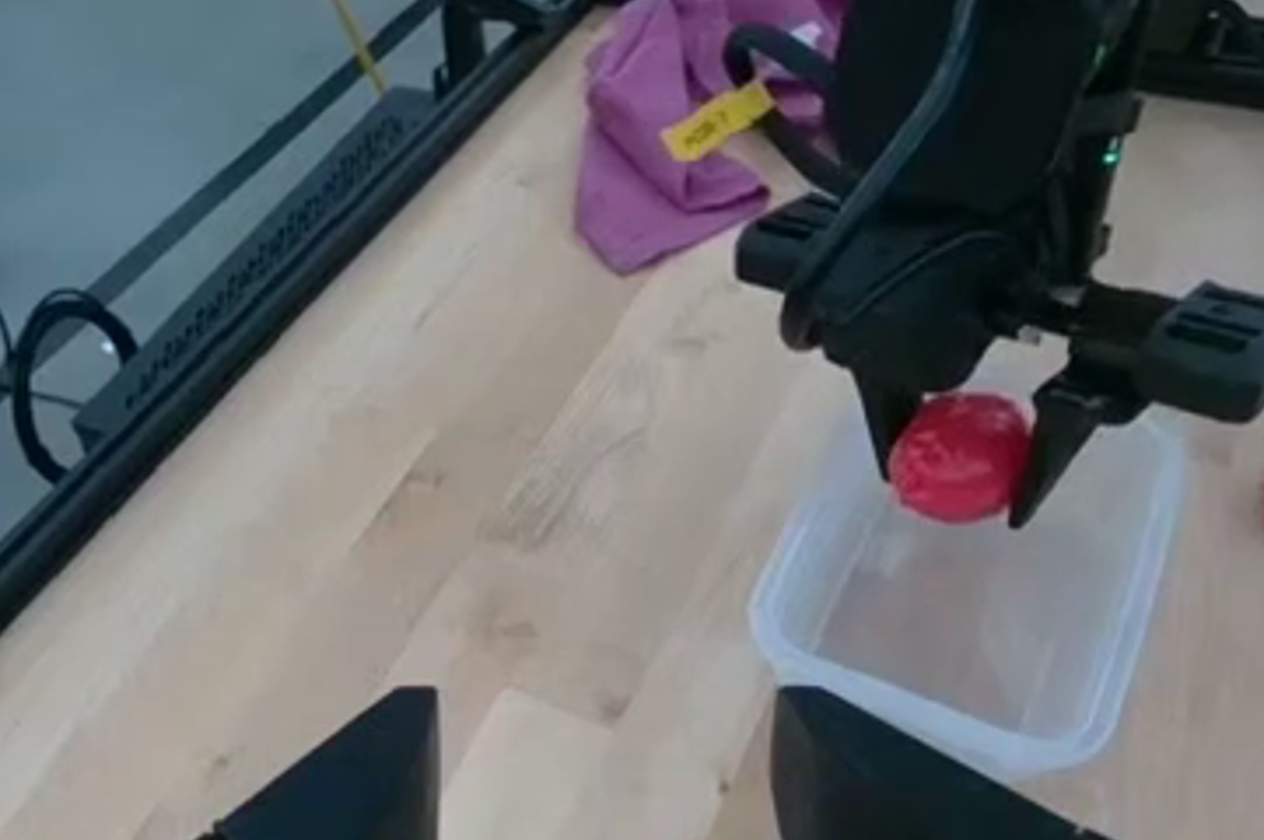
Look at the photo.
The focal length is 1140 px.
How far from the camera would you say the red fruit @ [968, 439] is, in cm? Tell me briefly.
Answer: The depth of the red fruit @ [968, 439] is 39.7 centimetres.
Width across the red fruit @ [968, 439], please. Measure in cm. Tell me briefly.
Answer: For the red fruit @ [968, 439], the width is 4.0 centimetres.
